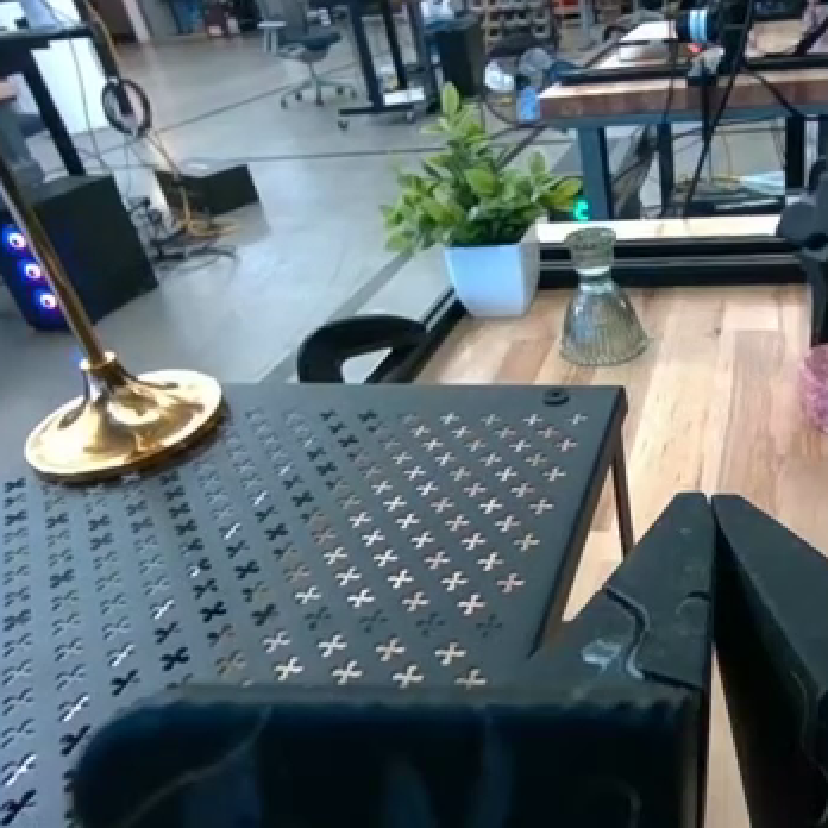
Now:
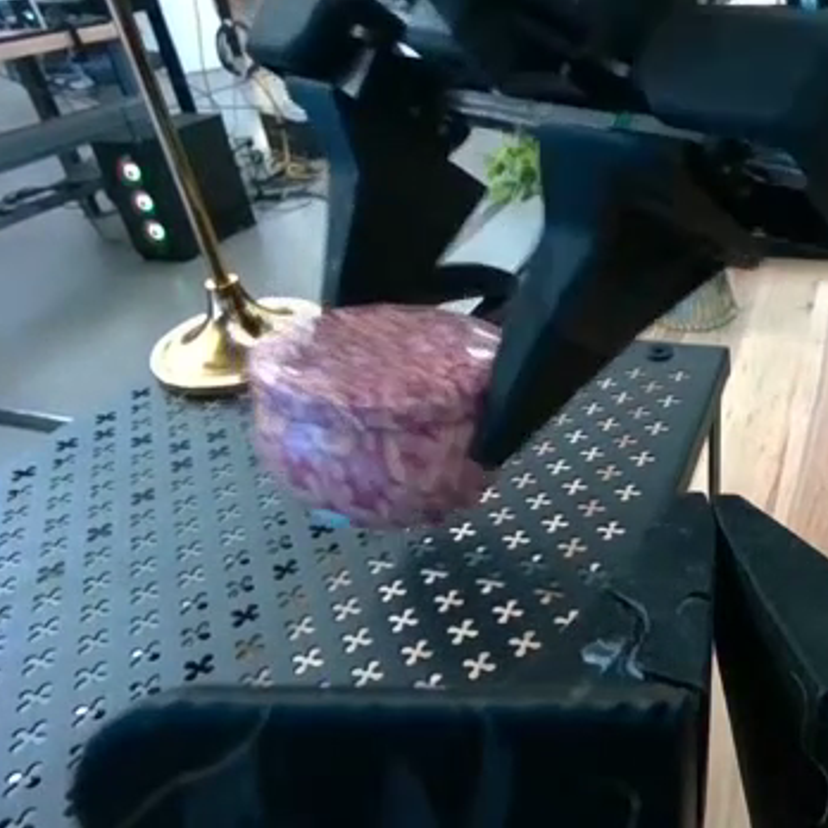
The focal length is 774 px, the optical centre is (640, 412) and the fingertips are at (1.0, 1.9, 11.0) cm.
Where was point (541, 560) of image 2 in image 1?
[441, 621]
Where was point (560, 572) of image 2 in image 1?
[460, 631]
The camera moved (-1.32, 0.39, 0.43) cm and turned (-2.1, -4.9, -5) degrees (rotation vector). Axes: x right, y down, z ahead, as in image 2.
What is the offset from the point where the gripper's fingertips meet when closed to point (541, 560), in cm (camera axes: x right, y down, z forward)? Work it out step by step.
Match in image 1: (441, 621)
Lens distortion: small
Corrected for the turn = (441, 621) rotated by (2.1, 4.9, 5) degrees = (496, 573)
Disparity in x = 496 − 541 = -45 px
Pixels from centre = 496 − 640 = -144 px
Depth = (focal length × move right − pixels from centre × move ahead) ÷ disparity = (774 × (-1.32) − (-144) × 0.43) ÷ (-45) = (-1021.68 − (-61.92)) ÷ (-45) = -959.76 ÷ (-45) = 21.3 cm
Right of the camera = (x − centre x) × depth ÷ focal length = (541 − 640) × 21.3 ÷ 774 = -2.7 cm
Down from the camera = (y − centre y) × depth ÷ focal length = (560 − 412) × 21.3 ÷ 774 = 4.1 cm
From the fingertips = (right, down, depth) − fingertips = (-2.7, 4.1, 21.3) − (1.0, 1.9, 11.0) = (-3.7, 2.2, 10.3) cm
If I closed now, would that point be between the fingertips? no
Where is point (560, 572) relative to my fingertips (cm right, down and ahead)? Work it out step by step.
Match in image 1: (460, 631)
Lens distortion: small
Corrected for the turn = (460, 631) rotated by (2.1, 4.9, 5) degrees = (513, 584)
Disparity in x = 513 − 560 = -47 px
Pixels from centre = 513 − 640 = -127 px
Depth = (focal length × move right − pixels from centre × move ahead) ÷ disparity = (774 × (-1.32) − (-127) × 0.43) ÷ (-47) = (-1021.68 − (-54.61)) ÷ (-47) = -967.07 ÷ (-47) = 20.6 cm
Right of the camera = (x − centre x) × depth ÷ focal length = (560 − 640) × 20.6 ÷ 774 = -2.1 cm
Down from the camera = (y − centre y) × depth ÷ focal length = (572 − 412) × 20.6 ÷ 774 = 4.3 cm
From the fingertips = (right, down, depth) − fingertips = (-2.1, 4.3, 20.6) − (1.0, 1.9, 11.0) = (-3.1, 2.4, 9.6) cm
If I closed now, would that point be between the fingertips? no
